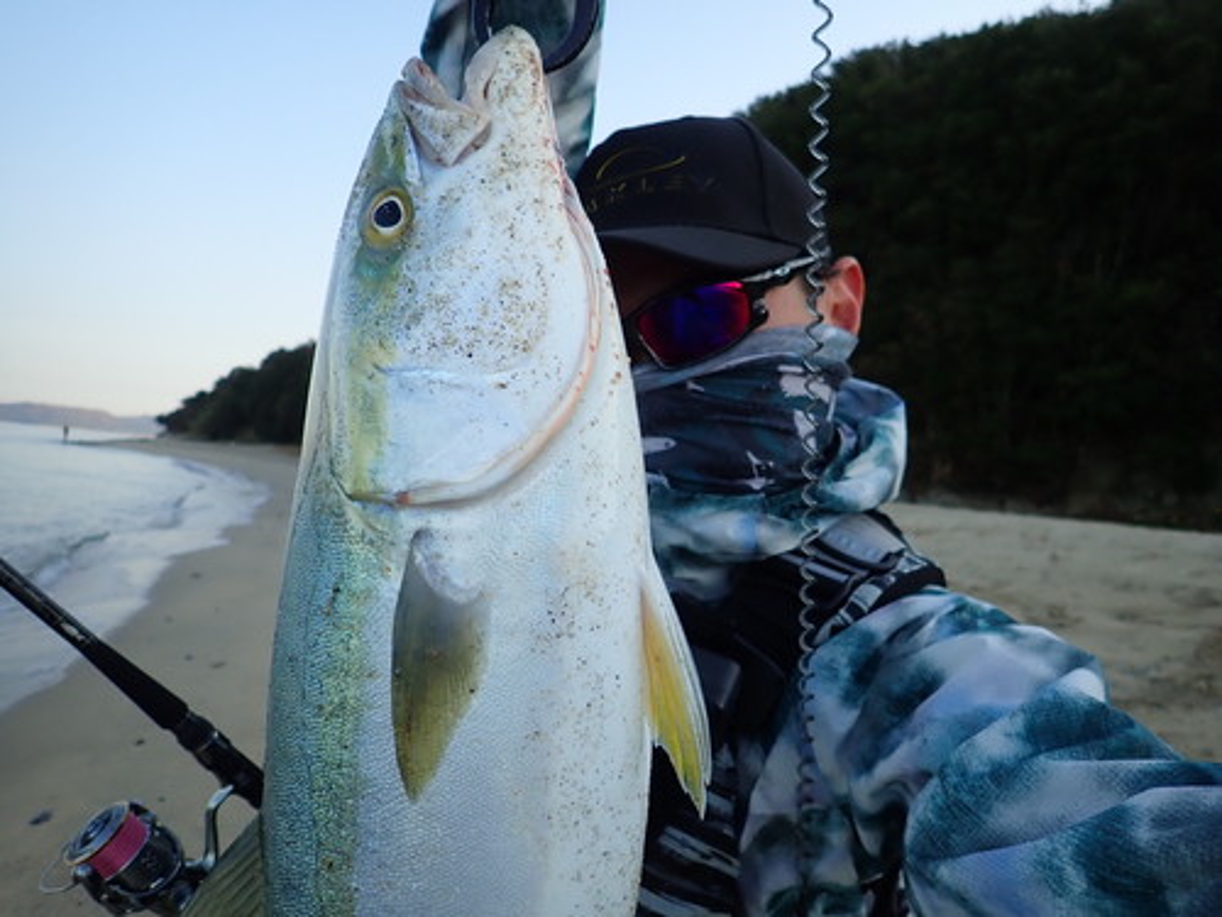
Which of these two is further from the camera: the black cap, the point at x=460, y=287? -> the black cap
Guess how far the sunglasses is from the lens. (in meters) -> 0.635 meters
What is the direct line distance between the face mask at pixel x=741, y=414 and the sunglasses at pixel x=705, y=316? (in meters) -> 0.080 meters
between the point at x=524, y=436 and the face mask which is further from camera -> the face mask
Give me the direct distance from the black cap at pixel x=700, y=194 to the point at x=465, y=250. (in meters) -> 0.255 meters
